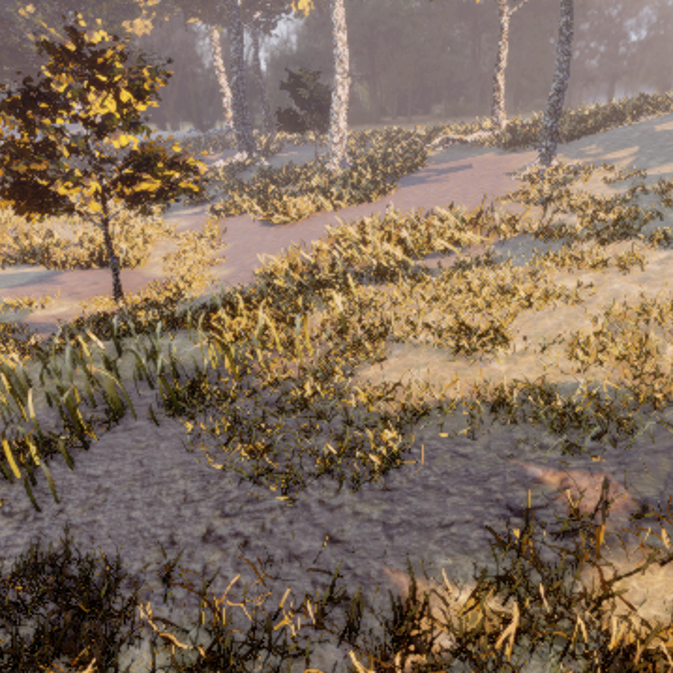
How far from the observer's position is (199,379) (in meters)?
11.1

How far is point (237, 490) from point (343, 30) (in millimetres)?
38922

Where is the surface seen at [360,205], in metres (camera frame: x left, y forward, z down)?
(-1.23, 27.21, -5.78)

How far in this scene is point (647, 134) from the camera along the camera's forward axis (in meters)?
27.3

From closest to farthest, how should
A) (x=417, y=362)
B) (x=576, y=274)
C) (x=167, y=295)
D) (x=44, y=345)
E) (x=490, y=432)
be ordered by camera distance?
(x=490, y=432) < (x=417, y=362) < (x=576, y=274) < (x=44, y=345) < (x=167, y=295)

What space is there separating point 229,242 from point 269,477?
19745 millimetres

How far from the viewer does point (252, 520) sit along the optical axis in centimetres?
708

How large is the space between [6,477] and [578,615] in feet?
27.8

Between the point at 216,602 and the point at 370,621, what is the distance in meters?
1.40

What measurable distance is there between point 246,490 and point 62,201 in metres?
12.7

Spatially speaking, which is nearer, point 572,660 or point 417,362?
point 572,660

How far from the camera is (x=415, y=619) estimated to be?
5061 mm

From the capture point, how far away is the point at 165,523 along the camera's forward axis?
7411 mm

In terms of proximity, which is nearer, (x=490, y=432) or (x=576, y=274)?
(x=490, y=432)

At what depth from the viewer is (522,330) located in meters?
10.6

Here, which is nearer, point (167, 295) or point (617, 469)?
point (617, 469)

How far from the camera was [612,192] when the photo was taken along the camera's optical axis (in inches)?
744

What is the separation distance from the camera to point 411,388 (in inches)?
369

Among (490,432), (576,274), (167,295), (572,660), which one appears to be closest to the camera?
(572,660)

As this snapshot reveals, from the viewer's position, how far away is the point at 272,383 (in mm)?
10824

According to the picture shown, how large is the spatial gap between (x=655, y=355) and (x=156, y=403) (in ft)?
27.1

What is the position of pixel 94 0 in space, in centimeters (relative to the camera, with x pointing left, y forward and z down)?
(1838, 5029, -2581)

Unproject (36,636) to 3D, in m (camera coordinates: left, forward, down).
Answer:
(2.79, 5.79, 2.84)
